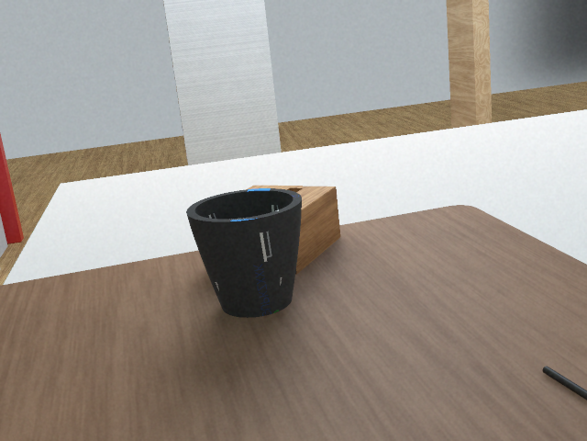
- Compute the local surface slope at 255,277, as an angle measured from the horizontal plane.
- About 78 deg
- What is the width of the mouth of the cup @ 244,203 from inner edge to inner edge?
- About 2.2 inches
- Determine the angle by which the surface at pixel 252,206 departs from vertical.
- About 9 deg
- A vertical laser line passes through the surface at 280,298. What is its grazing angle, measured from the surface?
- About 14 deg
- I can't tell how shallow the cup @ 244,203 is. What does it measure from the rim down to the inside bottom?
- About 2.2 inches
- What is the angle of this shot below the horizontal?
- About 17 deg
